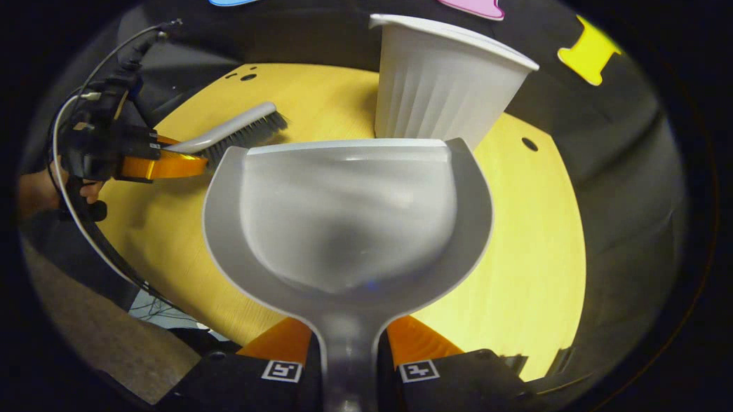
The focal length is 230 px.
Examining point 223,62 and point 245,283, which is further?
point 223,62

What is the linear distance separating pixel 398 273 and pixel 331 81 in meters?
0.549

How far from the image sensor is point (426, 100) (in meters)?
0.238

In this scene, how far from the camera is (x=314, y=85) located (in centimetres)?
47.6

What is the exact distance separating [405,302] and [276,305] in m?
0.075

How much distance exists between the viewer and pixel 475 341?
195 millimetres

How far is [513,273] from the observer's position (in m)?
0.245

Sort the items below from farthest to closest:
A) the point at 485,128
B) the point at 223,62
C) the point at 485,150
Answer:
1. the point at 223,62
2. the point at 485,150
3. the point at 485,128

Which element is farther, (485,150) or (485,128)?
(485,150)

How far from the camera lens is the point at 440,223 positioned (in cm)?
16.4

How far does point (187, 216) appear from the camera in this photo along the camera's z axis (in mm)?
261

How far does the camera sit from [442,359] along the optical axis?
69 mm

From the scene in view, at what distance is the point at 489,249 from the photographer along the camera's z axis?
261mm

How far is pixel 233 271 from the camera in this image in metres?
0.113

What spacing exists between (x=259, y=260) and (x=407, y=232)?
11.3 centimetres

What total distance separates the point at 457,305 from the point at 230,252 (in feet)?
0.799

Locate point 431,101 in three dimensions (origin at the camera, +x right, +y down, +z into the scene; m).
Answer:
(0.081, -0.141, 0.236)

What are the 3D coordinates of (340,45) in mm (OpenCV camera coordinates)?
(-57, -490, 453)

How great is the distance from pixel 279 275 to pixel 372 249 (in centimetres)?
7.2

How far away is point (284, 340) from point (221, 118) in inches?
20.70

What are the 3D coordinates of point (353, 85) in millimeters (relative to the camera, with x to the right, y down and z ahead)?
(-27, -340, 486)

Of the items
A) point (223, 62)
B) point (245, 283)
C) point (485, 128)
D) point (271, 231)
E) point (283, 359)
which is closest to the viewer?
point (283, 359)

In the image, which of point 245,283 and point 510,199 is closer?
point 245,283
